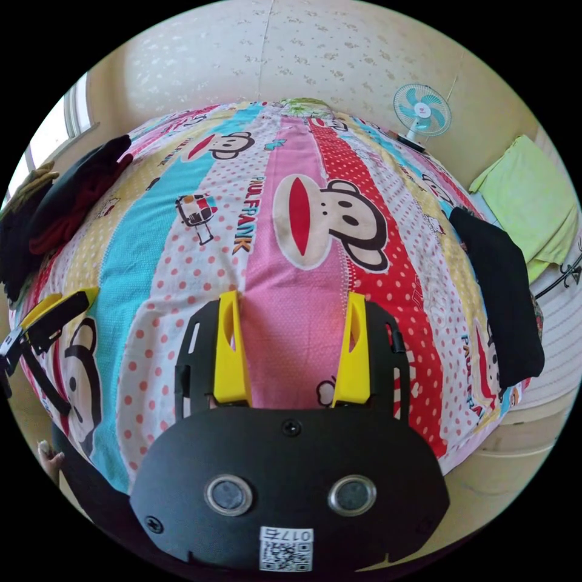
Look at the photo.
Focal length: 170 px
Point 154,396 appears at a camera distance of 11 cm.
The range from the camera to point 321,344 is 15 cm.
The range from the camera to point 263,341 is 15 cm.
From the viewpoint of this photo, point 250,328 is 15 cm away.
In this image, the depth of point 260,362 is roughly 14 cm.
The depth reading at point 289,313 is 16 cm.
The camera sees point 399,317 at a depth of 16 cm.
